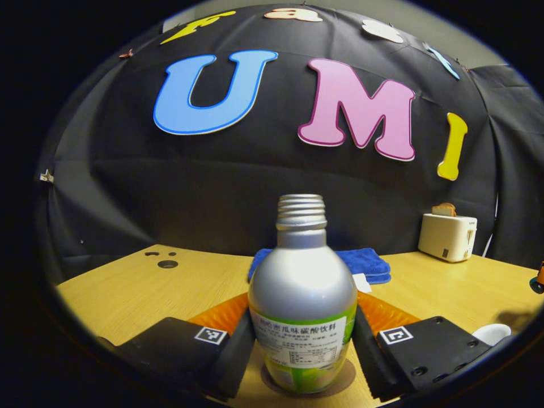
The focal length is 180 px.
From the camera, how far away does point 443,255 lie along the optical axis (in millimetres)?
333

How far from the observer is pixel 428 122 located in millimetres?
327

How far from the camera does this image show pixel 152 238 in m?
0.439

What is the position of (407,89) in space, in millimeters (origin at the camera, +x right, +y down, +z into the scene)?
(355, -379, 300)

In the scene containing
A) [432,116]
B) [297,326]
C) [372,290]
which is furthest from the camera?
[432,116]

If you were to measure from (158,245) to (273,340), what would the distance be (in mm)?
545

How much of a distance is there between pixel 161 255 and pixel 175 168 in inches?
9.99

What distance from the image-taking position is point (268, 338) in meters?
0.073

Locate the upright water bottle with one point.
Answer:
(302, 294)

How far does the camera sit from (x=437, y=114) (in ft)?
1.035

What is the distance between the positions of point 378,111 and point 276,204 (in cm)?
35.3

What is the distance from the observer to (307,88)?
32.0 centimetres

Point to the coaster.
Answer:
[347, 381]

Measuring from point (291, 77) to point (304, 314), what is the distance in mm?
453

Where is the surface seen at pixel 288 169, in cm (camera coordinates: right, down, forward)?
(3.3, -8.3, 37.3)

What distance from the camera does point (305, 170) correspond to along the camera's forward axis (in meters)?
0.374

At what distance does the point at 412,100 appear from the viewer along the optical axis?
310 millimetres

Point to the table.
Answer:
[128,289]

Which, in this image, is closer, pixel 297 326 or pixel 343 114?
pixel 297 326

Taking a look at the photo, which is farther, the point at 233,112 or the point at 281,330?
the point at 233,112
